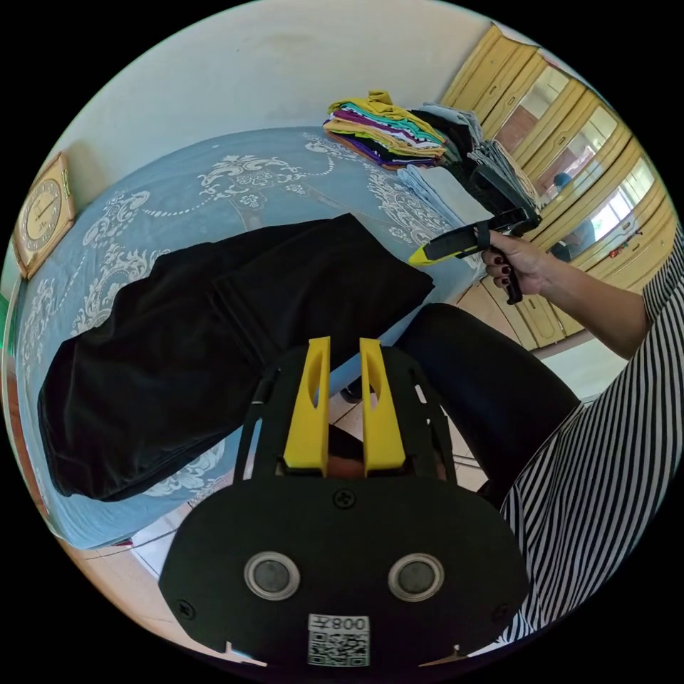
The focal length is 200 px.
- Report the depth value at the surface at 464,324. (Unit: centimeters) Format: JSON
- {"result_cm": 28.3}
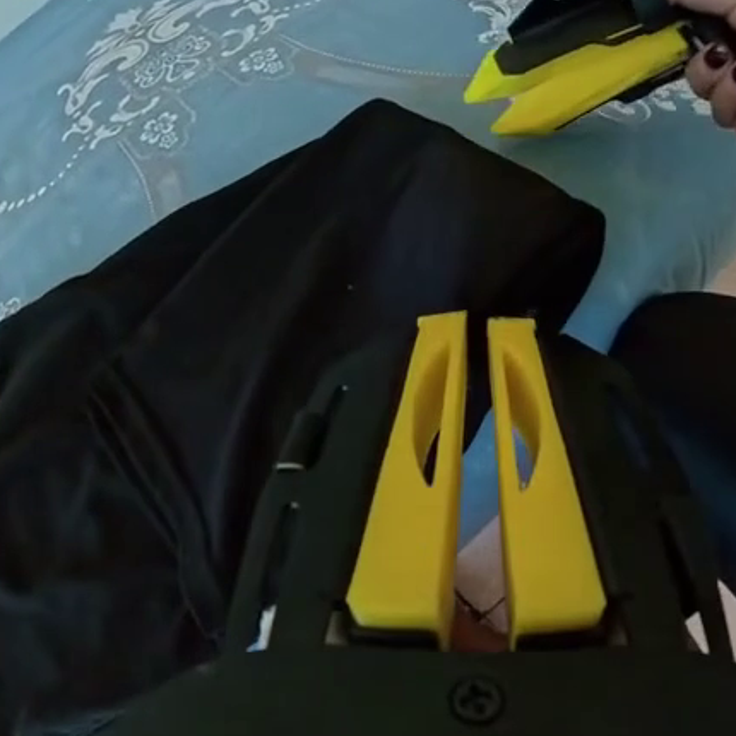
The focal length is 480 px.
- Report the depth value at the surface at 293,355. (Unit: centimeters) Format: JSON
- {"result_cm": 25.6}
